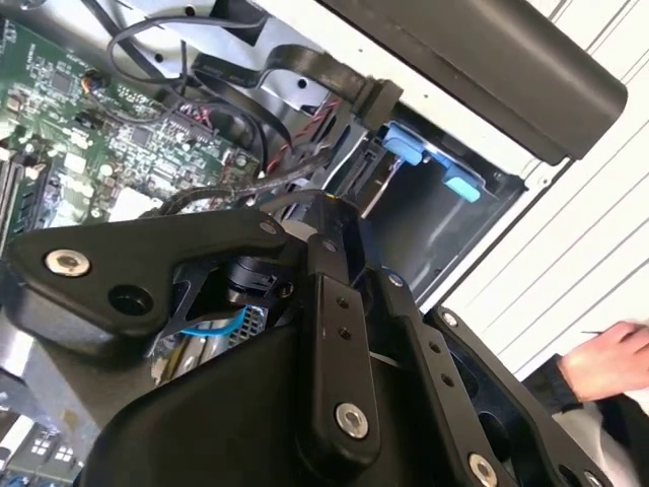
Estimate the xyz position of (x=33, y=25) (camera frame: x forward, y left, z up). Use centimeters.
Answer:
(26.7, 19.4, 14.5)

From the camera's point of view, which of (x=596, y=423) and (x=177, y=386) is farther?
(x=596, y=423)

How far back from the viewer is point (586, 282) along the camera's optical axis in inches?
15.52

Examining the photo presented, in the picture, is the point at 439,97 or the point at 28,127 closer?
the point at 439,97

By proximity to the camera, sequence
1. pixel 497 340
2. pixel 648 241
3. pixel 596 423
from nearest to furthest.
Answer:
pixel 648 241
pixel 497 340
pixel 596 423

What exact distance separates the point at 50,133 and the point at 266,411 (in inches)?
12.31

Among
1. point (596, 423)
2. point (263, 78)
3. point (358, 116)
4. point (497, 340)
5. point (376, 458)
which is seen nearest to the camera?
point (376, 458)

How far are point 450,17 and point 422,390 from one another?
116mm

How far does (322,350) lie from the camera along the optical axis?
77mm

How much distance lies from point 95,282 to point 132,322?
1.0cm

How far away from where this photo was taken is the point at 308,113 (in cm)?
21.5

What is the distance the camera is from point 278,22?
0.188 metres

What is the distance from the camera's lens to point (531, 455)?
8.4 centimetres

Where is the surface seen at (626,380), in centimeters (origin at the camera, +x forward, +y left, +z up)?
(57.3, -43.7, -20.1)

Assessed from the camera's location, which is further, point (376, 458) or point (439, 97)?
point (439, 97)

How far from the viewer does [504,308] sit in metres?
0.408

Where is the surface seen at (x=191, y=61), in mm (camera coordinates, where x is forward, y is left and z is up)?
(276, 91, 125)

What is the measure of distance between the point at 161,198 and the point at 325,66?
247 millimetres

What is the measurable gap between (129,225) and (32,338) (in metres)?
0.029

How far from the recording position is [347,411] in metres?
0.067

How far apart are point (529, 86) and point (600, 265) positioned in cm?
32.2

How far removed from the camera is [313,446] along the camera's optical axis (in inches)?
2.41

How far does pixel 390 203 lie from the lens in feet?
0.915
